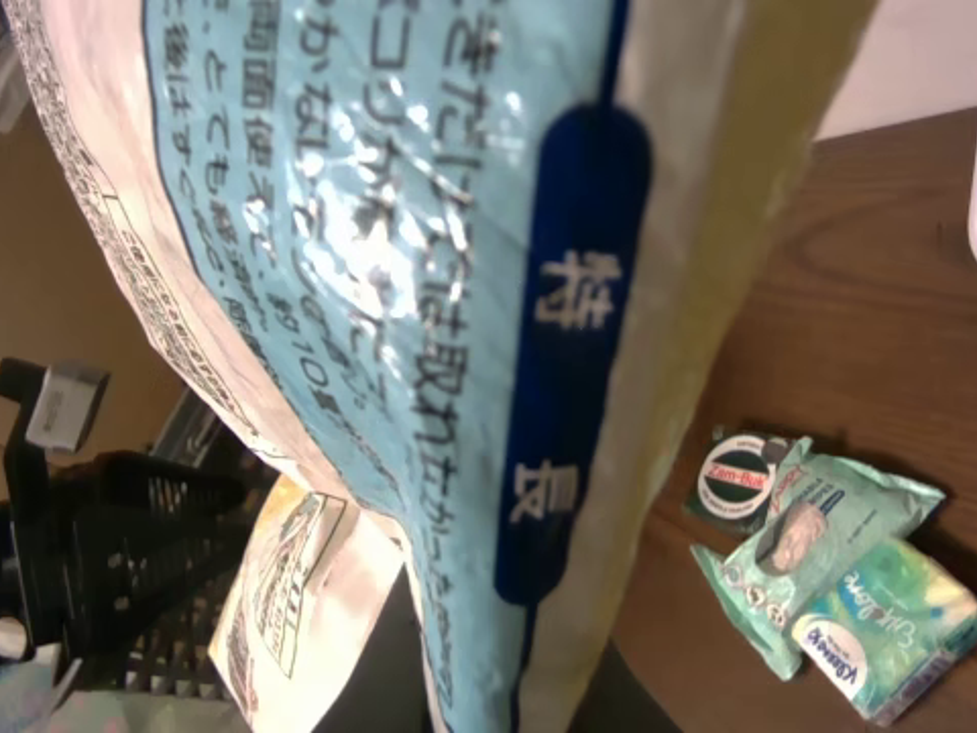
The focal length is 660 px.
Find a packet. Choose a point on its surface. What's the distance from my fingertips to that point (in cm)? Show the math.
Where the fingertips would meet: pixel (466, 606), depth: about 9.5 cm
Packet: pixel (847, 505), depth: about 34.4 cm
Forward = object depth - fingertip depth = 34.4 - 9.5 = 24.9 cm
Right of the fingertips: about 19.9 cm
Down from the fingertips: about 4.0 cm
Total distance = sqrt(forward^2 + right^2 + down^2) = sqrt(24.9^2 + 19.9^2 + 4.0^2) = 32.1 cm
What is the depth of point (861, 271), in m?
0.446
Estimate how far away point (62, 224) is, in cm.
80.2
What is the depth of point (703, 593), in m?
0.427
